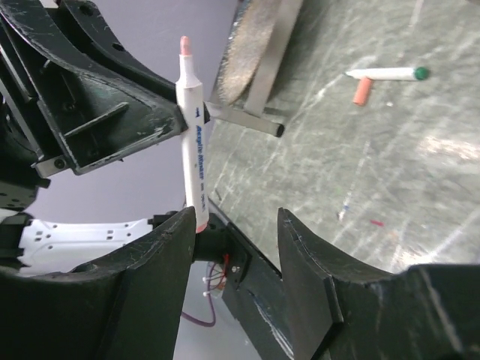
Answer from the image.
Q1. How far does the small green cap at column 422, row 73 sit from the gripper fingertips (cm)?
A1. 25.8cm

